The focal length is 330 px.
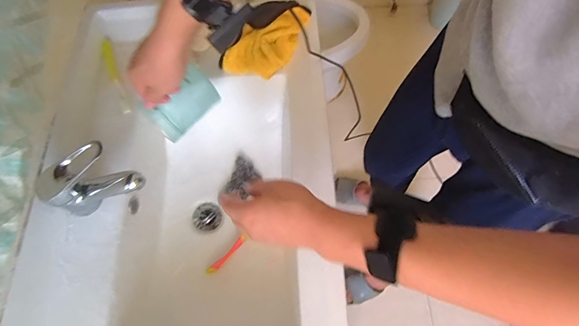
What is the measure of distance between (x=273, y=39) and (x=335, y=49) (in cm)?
67.1

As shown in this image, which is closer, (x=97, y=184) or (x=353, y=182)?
(x=97, y=184)

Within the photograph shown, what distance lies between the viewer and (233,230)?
655 mm

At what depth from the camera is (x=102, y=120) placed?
0.589m

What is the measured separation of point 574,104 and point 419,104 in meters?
0.770

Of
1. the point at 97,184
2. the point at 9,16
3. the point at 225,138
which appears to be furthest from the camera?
the point at 225,138

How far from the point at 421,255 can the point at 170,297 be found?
0.438m

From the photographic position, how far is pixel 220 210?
0.680 meters

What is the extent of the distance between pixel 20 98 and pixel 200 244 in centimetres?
44.8

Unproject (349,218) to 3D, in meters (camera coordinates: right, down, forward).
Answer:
(0.060, 0.055, 0.334)

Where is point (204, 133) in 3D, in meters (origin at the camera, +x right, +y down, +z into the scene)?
(-0.183, -0.065, 0.706)

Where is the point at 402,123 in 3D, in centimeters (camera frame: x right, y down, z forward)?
(34.0, -12.0, 100.6)

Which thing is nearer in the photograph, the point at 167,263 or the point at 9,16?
the point at 9,16

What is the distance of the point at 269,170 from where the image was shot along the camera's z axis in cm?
73.3

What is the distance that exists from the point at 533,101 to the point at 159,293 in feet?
1.897

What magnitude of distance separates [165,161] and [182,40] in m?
0.328

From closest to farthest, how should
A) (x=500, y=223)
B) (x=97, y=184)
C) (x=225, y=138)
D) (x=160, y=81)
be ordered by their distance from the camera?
(x=160, y=81)
(x=97, y=184)
(x=500, y=223)
(x=225, y=138)

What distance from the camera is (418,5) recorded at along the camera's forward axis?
1772mm

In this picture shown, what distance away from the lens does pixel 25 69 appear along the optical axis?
0.828 feet

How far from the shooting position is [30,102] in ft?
0.818

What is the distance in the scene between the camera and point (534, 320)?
24.3 centimetres

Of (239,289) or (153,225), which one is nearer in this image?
(239,289)

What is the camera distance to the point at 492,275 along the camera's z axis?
0.850 feet
